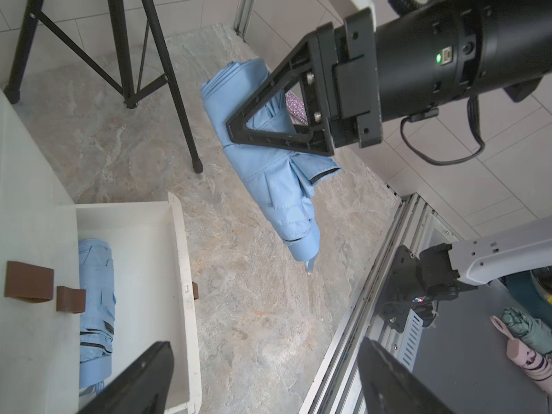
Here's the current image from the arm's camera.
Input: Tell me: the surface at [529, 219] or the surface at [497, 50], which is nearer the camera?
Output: The surface at [497, 50]
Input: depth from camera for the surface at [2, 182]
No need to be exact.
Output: About 14 centimeters
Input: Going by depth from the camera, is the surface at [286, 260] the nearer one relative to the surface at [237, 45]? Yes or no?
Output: Yes
